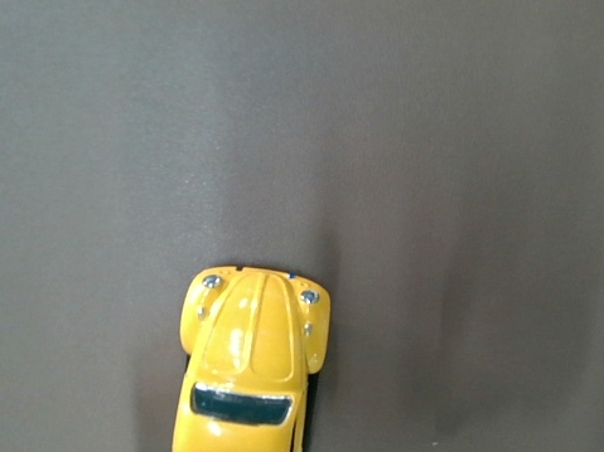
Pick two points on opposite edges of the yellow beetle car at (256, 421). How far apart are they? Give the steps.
Real size ~ 3.9 cm
Opposite edges: (176, 414), (303, 426)
Apparent size = sqrt((303 - 176)**2 + (426 - 414)**2) = 128 px
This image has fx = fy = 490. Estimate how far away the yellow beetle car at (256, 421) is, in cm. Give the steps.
Distance from the camera = focal length * real size / apparent size = 490 * 3.9 / 128 = 14.9 cm
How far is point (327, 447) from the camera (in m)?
0.179
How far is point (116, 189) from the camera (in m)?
0.163
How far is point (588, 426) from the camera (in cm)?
18.0
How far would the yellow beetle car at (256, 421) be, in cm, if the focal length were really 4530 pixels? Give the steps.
Distance from the camera = focal length * real size / apparent size = 4530 * 3.9 / 128 = 138.0 cm
